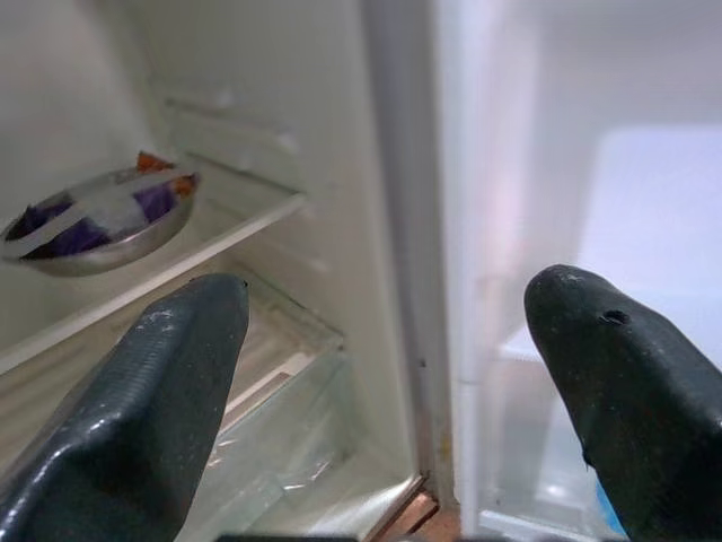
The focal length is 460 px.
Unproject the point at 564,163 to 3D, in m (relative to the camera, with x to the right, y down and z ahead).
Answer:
(0.120, -0.065, 0.275)

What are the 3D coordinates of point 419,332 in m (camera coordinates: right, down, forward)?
(0.049, 0.055, 0.411)

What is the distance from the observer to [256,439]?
0.47 m

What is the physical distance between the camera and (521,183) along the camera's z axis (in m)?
0.30

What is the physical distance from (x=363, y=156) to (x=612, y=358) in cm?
29.1

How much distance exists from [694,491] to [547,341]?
0.04 metres

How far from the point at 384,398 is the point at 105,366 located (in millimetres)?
477

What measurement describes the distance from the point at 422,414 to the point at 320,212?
0.797 feet

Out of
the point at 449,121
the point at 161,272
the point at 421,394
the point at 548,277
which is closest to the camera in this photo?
the point at 548,277

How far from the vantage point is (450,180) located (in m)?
0.28

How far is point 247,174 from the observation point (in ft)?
1.54

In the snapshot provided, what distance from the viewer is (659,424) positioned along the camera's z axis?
0.06 meters

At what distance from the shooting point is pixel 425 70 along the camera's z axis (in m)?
0.25

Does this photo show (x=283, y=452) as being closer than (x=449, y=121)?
No

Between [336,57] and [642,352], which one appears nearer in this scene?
[642,352]

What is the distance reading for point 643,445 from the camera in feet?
0.22

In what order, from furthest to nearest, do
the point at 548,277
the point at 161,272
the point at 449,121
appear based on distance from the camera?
the point at 161,272 > the point at 449,121 > the point at 548,277

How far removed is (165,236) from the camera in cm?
36.9

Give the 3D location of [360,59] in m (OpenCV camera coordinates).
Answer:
(-0.003, -0.136, 0.294)

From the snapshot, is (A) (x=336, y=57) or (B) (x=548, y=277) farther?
(A) (x=336, y=57)

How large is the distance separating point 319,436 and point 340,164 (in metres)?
0.34

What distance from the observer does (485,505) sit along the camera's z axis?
0.42 meters

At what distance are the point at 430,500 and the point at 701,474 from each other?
60.3 centimetres
